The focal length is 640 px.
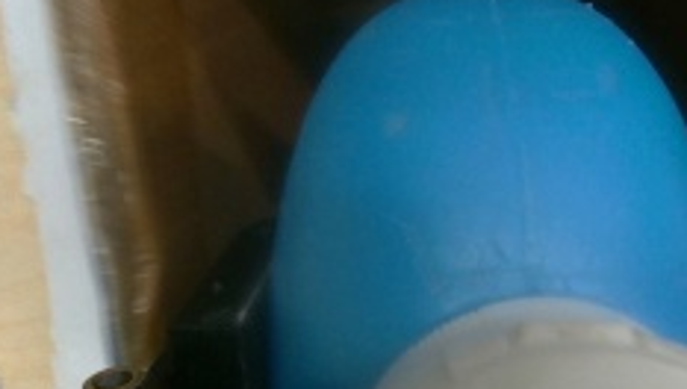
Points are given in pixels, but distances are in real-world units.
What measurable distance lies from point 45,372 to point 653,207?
0.951 ft

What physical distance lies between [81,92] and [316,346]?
4.4 cm

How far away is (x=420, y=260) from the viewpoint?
2.78 inches

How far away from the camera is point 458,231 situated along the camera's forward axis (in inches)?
2.77

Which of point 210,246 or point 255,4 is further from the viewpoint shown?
point 255,4

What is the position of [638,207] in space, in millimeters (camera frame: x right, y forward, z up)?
(35, 72, -1)

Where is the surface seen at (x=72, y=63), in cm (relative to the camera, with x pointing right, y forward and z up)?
(-3.3, 8.5, 1.6)

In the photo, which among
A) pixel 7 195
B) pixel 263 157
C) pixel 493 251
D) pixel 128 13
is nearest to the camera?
pixel 493 251

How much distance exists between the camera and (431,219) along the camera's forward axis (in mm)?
72

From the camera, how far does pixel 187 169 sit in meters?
0.107

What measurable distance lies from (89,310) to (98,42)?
207 mm

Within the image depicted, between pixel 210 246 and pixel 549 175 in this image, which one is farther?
pixel 210 246

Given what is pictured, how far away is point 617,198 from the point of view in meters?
0.071

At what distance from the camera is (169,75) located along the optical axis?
0.103 m

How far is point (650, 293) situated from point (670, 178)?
16mm

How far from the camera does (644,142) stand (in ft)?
0.248

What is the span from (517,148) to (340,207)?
22 mm

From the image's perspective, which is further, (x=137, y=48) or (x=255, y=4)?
(x=255, y=4)

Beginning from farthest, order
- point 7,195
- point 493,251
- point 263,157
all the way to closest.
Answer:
point 7,195 → point 263,157 → point 493,251

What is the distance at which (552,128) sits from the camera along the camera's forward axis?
0.245 feet

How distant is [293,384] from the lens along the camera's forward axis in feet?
0.253

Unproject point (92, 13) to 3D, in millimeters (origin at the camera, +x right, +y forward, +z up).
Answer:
(-30, 85, 22)
